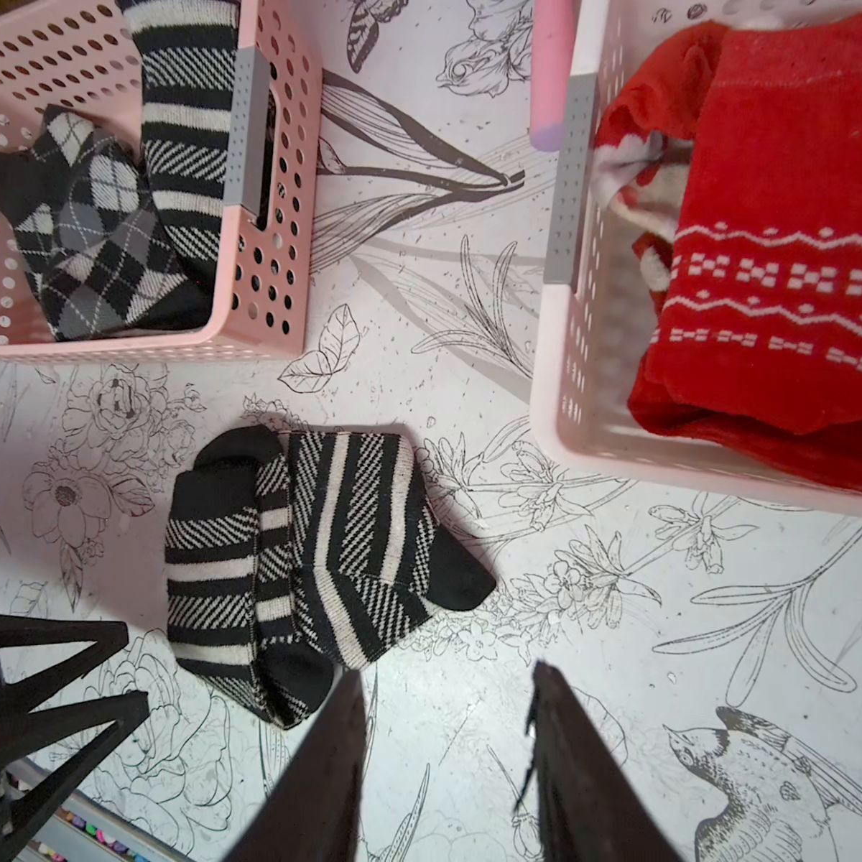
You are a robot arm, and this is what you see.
Q1. Answer false or true: in the wrist camera view, the gripper is to the left of the red socks located at (816, 224).
A1. True

Q2. From the camera's view, which way would the red socks located at (816, 224) have to be slid to move it away from the gripper, left or right?
A2. Right

